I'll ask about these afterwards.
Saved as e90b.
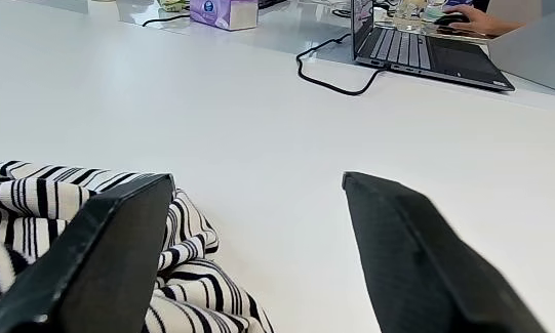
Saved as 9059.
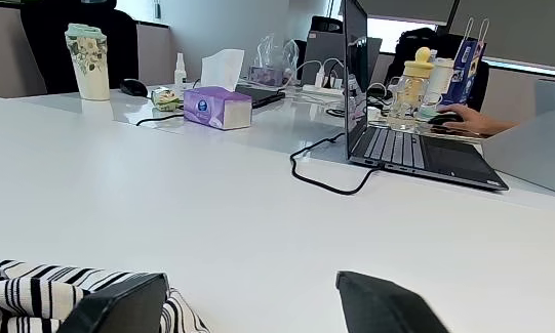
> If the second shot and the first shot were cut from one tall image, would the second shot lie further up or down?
up
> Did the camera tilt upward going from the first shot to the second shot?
yes
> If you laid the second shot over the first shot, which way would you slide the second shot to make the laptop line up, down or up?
up
